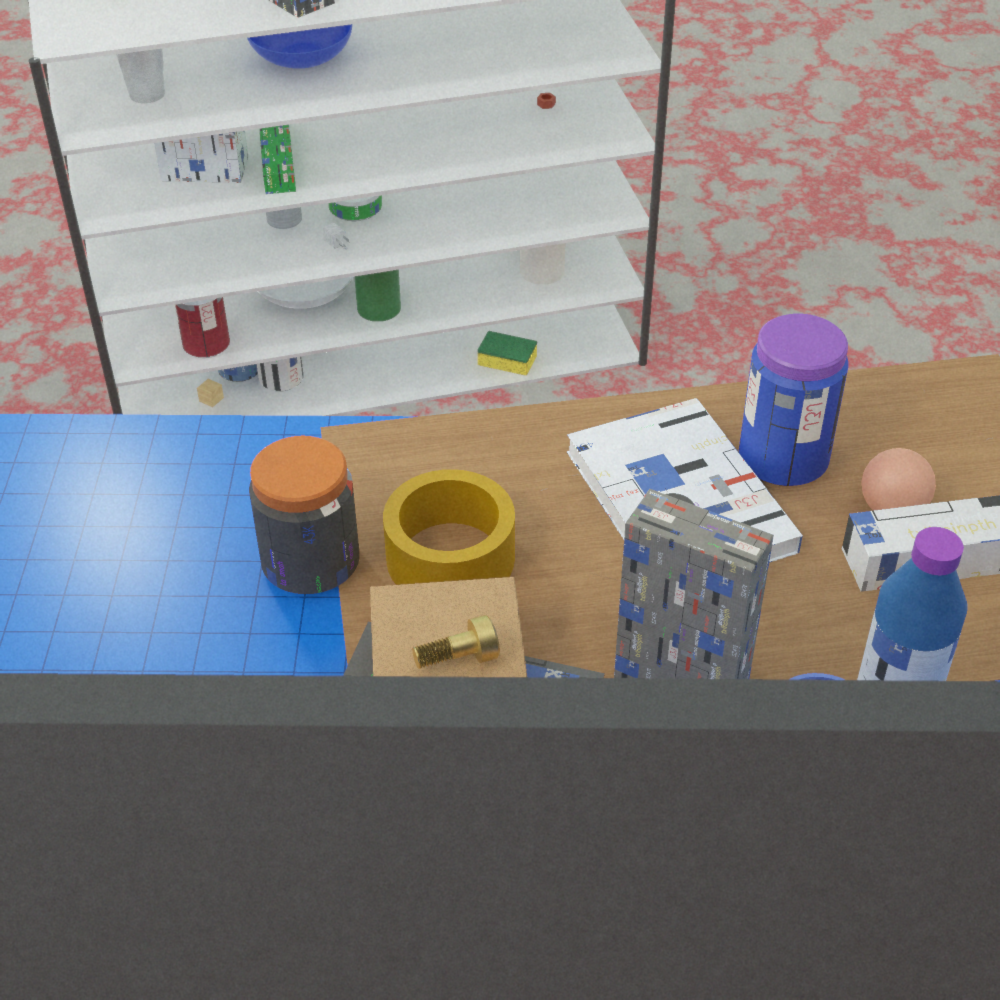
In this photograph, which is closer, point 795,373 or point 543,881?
point 543,881

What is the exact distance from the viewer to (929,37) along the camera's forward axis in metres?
3.408

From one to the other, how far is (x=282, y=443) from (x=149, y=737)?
2.204ft

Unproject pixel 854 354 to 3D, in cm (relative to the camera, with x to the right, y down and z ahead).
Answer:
(60.2, -24.7, 262.5)

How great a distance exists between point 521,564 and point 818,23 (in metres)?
2.611

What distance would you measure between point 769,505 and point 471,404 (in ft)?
4.449

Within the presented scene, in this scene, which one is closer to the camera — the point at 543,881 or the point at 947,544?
the point at 543,881

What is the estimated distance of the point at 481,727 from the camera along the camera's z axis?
18.95 inches

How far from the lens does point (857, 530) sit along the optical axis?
116.9 cm

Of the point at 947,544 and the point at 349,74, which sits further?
the point at 349,74

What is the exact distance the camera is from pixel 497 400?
2.545 m

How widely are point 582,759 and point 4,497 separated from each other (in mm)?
880

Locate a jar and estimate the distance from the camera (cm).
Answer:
(304,514), 111.7 cm

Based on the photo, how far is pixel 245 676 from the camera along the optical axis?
496mm

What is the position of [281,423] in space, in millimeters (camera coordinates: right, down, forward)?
(-186, -65, 1319)

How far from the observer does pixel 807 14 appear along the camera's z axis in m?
3.486

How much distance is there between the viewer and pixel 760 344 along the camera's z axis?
46.93 inches

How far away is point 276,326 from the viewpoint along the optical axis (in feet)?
8.064
